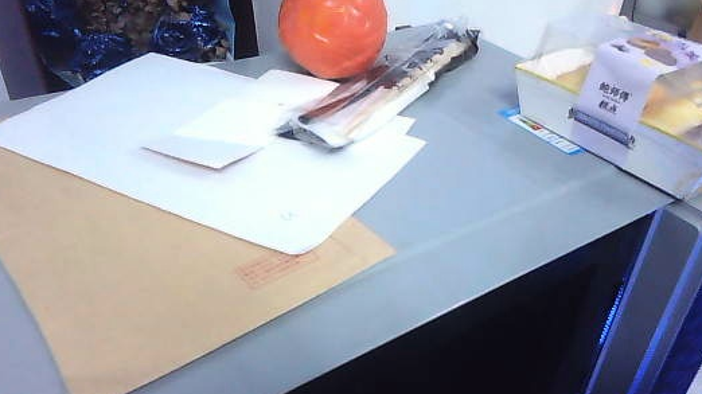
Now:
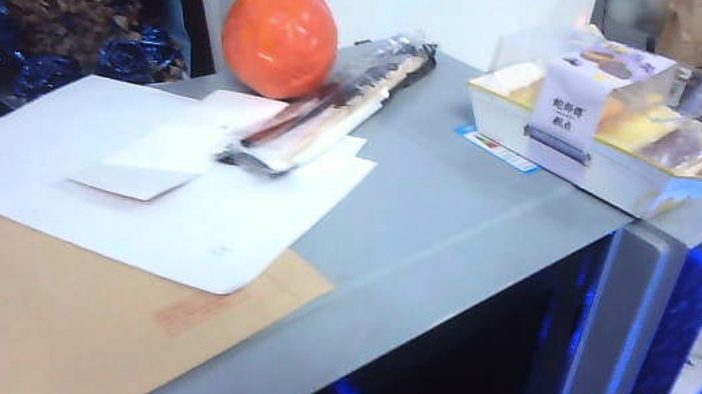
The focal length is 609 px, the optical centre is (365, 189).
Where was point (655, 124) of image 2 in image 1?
[699, 109]
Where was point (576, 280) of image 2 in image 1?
[617, 256]
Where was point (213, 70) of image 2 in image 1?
[257, 51]
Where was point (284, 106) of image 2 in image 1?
[335, 86]
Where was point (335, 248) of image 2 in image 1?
[394, 217]
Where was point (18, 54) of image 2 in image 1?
[75, 31]
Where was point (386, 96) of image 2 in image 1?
[432, 78]
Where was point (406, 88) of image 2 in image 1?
[450, 72]
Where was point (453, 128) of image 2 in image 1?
[497, 111]
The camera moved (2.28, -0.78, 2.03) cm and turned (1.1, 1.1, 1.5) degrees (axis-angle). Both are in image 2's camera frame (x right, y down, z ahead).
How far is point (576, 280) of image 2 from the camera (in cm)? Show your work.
Same point in image 1: (617, 256)
Lens distortion: small
Corrected for the turn = (617, 256) rotated by (-1.1, -1.1, -1.5) degrees = (606, 261)
Shift in x = 606 - 576 = 30 px
Pixels from centre = 606 - 365 = 241 px
Depth = (focal length * move right - pixels from centre * move ahead) / shift = (609 * 2.28 - 241 * 2.03) / 30 = (1388.52 - 489.23) / 30 = 899.29 / 30 = 30.0 cm
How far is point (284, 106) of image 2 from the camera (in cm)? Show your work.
Same point in image 1: (335, 86)
Lens distortion: small
Corrected for the turn = (335, 86) rotated by (-1.1, -1.1, -1.5) degrees = (321, 99)
Shift in x = 321 - 284 = 37 px
Pixels from centre = 321 - 365 = -44 px
Depth = (focal length * move right - pixels from centre * move ahead) / shift = (609 * 2.28 - (-44) * 2.03) / 37 = (1388.52 - (-89.32)) / 37 = 1477.84 / 37 = 39.9 cm
